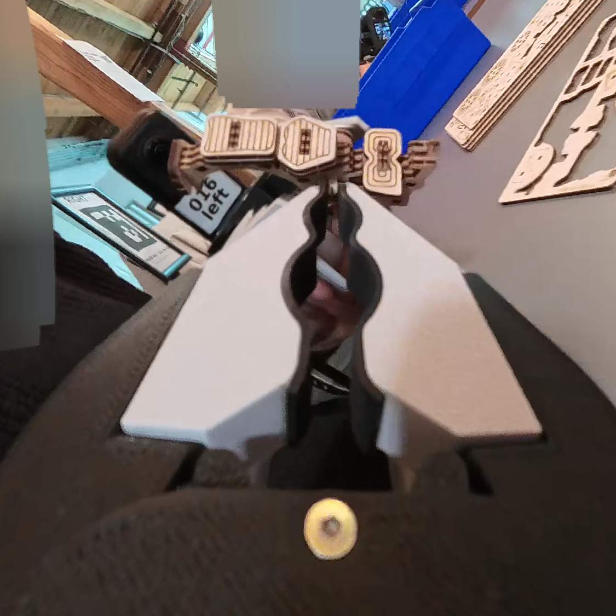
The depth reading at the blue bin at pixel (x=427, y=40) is 49 cm.
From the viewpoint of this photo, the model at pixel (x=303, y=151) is 13 cm away.
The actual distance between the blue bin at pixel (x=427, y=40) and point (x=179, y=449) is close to 58 cm.
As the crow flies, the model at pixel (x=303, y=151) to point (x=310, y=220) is 3 cm.
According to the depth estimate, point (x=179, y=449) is 7 cm from the camera.
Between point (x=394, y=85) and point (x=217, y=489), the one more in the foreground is point (x=217, y=489).
